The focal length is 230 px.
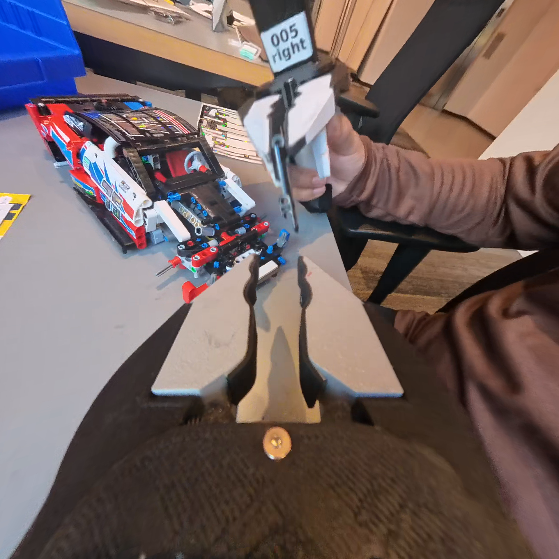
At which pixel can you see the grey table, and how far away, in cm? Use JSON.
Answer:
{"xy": [75, 332], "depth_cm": 15.5}

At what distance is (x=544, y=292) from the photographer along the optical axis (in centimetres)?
21.8

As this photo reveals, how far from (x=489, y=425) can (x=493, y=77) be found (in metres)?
7.04

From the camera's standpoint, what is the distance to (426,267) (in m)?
1.50

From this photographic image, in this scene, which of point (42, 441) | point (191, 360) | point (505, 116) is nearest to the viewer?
point (191, 360)

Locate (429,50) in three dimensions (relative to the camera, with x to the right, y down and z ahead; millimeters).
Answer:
(505, -774, 793)

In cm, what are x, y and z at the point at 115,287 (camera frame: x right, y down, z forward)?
(-12.7, 0.6, 18.2)

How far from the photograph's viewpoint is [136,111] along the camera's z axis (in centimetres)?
22.2

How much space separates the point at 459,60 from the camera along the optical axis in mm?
4445

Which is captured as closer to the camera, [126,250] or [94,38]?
[126,250]

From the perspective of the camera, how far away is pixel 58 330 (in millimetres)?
154

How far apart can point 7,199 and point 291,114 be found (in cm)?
25.6

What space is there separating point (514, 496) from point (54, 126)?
468mm

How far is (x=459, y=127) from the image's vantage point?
14.280ft

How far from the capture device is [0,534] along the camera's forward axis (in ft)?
0.33

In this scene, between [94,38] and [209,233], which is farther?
[94,38]

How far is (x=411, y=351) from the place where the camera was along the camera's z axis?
0.07m

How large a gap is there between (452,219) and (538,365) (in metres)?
0.21

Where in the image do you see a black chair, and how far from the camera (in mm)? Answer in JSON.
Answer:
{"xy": [393, 226], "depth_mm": 339}
